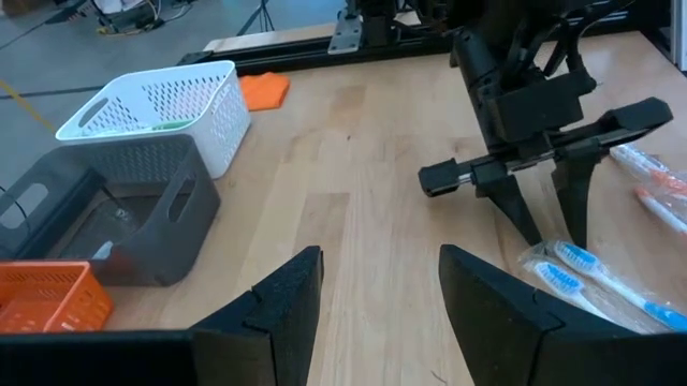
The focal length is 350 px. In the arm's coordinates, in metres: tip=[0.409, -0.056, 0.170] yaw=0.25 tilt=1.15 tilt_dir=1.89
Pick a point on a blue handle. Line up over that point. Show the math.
Blue handle: pixel (663, 314)
Spot straight below the gripper: below the picture
Gap right in the picture ≈ 0.182 m
Gap up in the picture ≈ 0.046 m
Picture right, in the arm's axes = (cos(yaw), sin(yaw)) = (cos(0.25), sin(0.25)) = (0.969, 0.247)
Picture up, in the arm's axes = (-sin(yaw), cos(yaw)) = (-0.247, 0.969)
Move = gap right · picture right + gap up · picture up = 0.182 · (0.969, 0.247) + 0.046 · (-0.247, 0.969) = (0.165, 0.090) m
New position = tip + move = (0.409, -0.056) + (0.165, 0.090) = (0.574, 0.034) m
Length of the move = √(0.165² + 0.090²) = 0.188 m
Lined up already (within 0.02 m)? 0.188 ≥ 0.02, so no
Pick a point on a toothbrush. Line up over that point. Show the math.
Toothbrush: pixel (583, 262)
Spot straight below the gripper: below the picture
Gap right in the picture ≈ 0.150 m
Gap up in the picture ≈ 0.090 m
Picture right, in the arm's axes = (cos(yaw), sin(yaw)) = (cos(0.25), sin(0.25)) = (0.969, 0.247)
Picture up, in the arm's axes = (-sin(yaw), cos(yaw)) = (-0.247, 0.969)
Move = gap right · picture right + gap up · picture up = 0.150 · (0.969, 0.247) + 0.090 · (-0.247, 0.969) = (0.123, 0.124) m
New position = tip + move = (0.409, -0.056) + (0.123, 0.124) = (0.532, 0.068) m
Length of the move = √(0.123² + 0.124²) = 0.175 m
Lined up already (within 0.02 m)? 0.175 ≥ 0.02, so no
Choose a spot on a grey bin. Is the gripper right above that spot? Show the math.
Grey bin: pixel (122, 216)
Spot straight below the gripper: below the picture
Gap right in the picture ≈ -0.311 m
Gap up in the picture ≈ 0.218 m
Picture right, in the arm's axes = (cos(yaw), sin(yaw)) = (cos(0.25), sin(0.25)) = (0.969, 0.247)
Picture up, in the arm's axes = (-sin(yaw), cos(yaw)) = (-0.247, 0.969)
Move = gap right · picture right + gap up · picture up = -0.311 · (0.969, 0.247) + 0.218 · (-0.247, 0.969) = (-0.355, 0.134) m
New position = tip + move = (0.409, -0.056) + (-0.355, 0.134) = (0.054, 0.078) m
Length of the move = √((-0.355)² + 0.134²) = 0.379 m
Lined up (within 0.02 m)? 0.379 ≥ 0.02, so no
